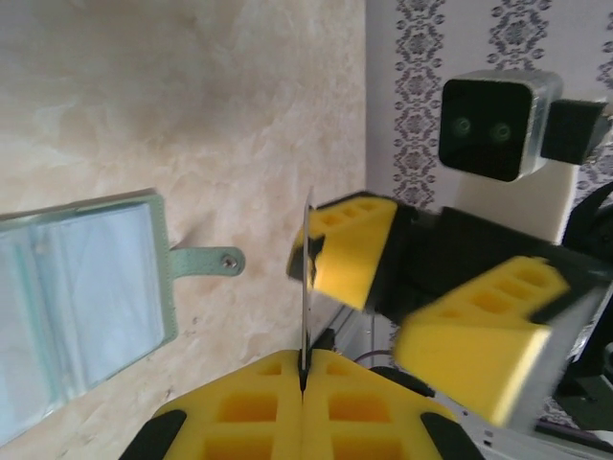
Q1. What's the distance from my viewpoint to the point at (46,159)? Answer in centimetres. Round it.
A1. 18 centimetres, roughly.

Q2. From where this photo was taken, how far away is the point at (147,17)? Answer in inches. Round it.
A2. Depth: 9 inches.

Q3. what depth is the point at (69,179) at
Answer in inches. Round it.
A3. Maybe 8 inches.

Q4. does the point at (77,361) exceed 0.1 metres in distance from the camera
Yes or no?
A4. yes

